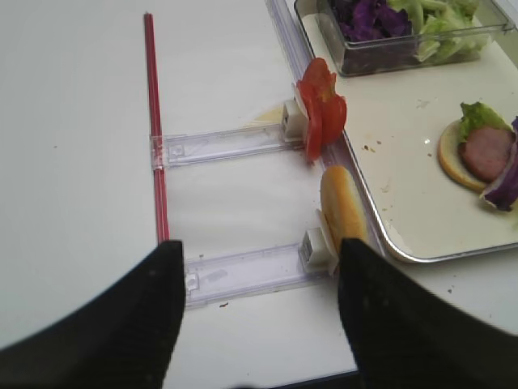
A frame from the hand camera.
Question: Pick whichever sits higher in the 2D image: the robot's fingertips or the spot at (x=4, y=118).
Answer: In the 2D image, the spot at (x=4, y=118) appears higher than the robot's fingertips.

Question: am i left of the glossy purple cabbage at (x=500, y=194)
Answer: Yes.

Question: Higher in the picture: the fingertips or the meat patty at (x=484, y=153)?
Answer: The meat patty at (x=484, y=153) is higher in the picture.

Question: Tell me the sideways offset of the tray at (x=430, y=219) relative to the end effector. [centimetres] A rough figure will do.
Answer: About 16 centimetres right, I think.

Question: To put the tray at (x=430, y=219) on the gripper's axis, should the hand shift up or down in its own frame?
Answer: In the tool frame, pointing straight at the tray at (x=430, y=219) requires the gripper to move down.

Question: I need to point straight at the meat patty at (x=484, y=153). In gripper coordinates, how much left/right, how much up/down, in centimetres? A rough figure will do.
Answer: Move the gripper 21 centimetres right and 4 centimetres down.

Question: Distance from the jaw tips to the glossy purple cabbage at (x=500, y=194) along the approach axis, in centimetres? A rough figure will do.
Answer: 22 centimetres from the fingertips.

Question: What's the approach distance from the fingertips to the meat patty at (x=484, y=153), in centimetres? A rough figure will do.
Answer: Around 24 centimetres forward.

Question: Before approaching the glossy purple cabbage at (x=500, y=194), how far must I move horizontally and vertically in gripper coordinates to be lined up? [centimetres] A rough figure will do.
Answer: Go 22 centimetres right and 8 centimetres down.

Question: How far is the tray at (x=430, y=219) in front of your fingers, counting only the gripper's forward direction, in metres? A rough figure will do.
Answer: Approx. 0.22 metres.

